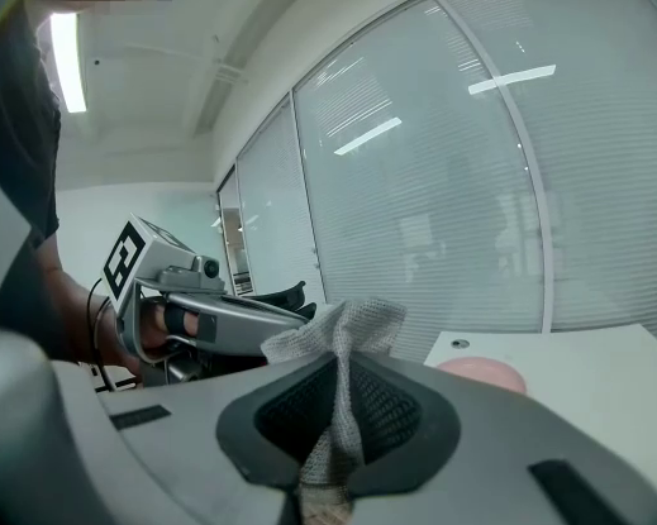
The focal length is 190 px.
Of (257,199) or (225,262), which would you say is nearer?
(257,199)

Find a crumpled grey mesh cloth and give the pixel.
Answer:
[355,332]

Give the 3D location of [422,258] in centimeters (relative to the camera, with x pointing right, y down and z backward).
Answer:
(37.3, -1.3, -70.9)

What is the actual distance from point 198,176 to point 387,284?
2716mm

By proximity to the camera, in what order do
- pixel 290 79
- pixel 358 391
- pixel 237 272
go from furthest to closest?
1. pixel 237 272
2. pixel 290 79
3. pixel 358 391

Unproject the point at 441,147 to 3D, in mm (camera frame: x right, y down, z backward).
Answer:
(410, -427, -565)

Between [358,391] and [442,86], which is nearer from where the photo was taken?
[358,391]

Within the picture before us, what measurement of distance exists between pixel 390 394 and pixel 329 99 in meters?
1.238

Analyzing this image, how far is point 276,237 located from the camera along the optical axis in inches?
54.07

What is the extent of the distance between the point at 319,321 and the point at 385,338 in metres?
0.042

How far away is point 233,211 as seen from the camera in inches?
79.71

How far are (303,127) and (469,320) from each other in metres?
1.344

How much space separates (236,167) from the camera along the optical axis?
1723 mm

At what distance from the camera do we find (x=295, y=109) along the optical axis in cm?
104.6

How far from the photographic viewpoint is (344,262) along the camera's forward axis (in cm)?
98.3

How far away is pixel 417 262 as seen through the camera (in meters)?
0.726

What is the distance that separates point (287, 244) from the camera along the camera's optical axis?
4.216ft

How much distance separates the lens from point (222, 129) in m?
1.923
